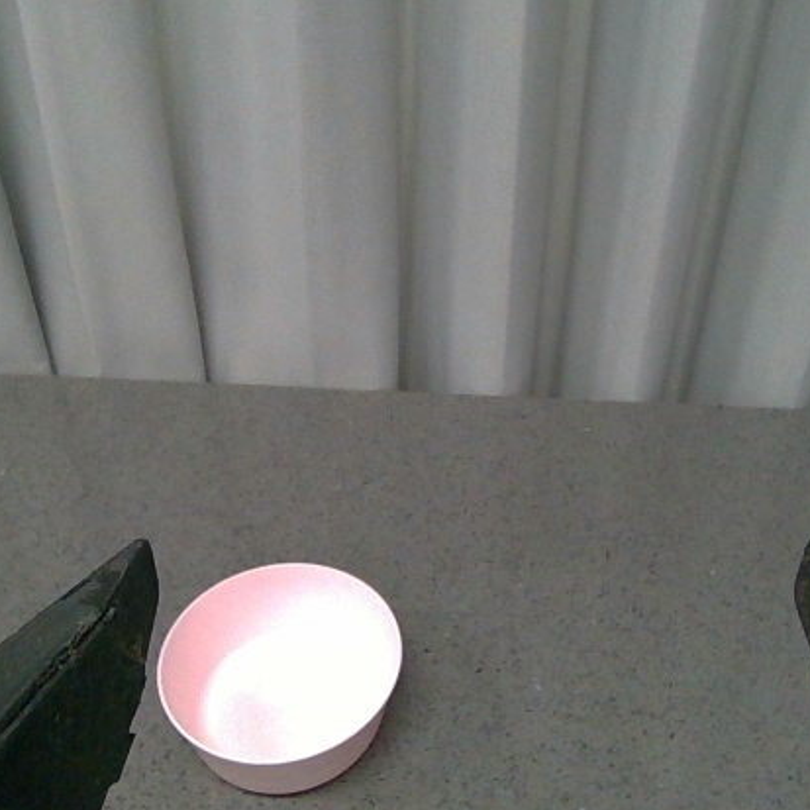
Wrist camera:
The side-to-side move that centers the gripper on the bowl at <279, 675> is 7.4 centimetres to the left.
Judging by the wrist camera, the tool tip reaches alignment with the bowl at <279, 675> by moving down.
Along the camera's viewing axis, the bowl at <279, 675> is 43.3 centimetres out.
